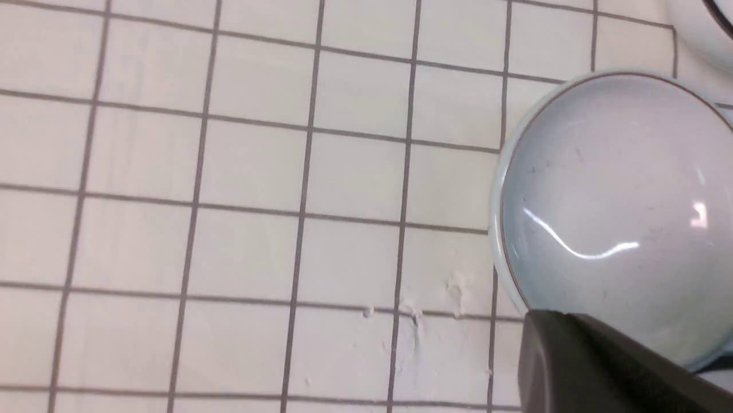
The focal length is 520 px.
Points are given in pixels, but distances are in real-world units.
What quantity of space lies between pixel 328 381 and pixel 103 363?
9.6 centimetres

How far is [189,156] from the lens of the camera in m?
0.232

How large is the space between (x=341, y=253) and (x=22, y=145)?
14.4 cm

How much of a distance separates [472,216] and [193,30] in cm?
15.6

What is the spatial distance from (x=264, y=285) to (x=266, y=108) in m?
0.081

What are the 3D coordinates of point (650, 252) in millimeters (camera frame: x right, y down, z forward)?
(138, 19, 255)

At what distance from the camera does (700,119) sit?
241 mm

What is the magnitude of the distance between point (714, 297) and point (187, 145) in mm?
255

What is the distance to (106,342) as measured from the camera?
8.65 inches

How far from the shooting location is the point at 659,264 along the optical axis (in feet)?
0.832

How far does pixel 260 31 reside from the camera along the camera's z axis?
24.3 centimetres

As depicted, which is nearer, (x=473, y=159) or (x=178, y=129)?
(x=178, y=129)

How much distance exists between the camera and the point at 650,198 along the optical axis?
25.6 centimetres

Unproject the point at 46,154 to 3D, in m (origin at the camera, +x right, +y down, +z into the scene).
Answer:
(-0.138, -0.025, 0.223)

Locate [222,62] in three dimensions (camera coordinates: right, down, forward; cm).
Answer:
(-6.7, -6.9, 23.8)

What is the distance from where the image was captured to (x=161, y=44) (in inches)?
9.25

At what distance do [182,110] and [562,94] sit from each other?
0.171 m

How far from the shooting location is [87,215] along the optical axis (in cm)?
22.3

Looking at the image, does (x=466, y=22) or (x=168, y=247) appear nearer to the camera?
(x=168, y=247)

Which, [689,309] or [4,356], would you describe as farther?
[689,309]

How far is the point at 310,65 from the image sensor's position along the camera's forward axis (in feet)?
0.803
